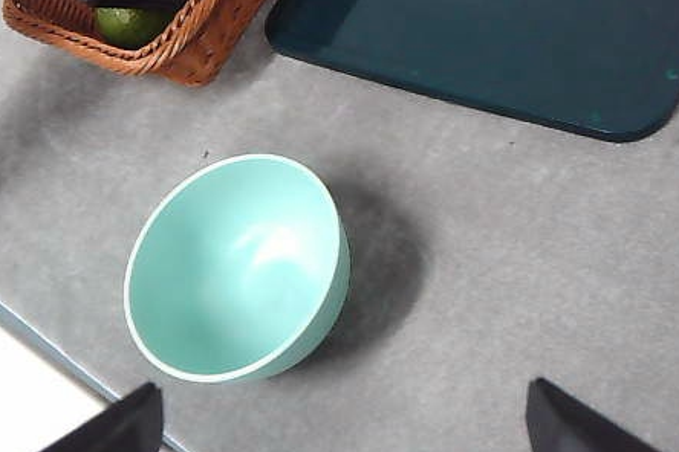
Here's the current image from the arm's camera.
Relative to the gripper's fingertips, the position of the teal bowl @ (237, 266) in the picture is higher.
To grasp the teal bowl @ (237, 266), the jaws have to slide left.
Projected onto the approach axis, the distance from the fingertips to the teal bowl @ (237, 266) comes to 25.6 centimeters.
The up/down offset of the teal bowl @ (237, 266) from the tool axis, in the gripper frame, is 8.5 centimeters down.
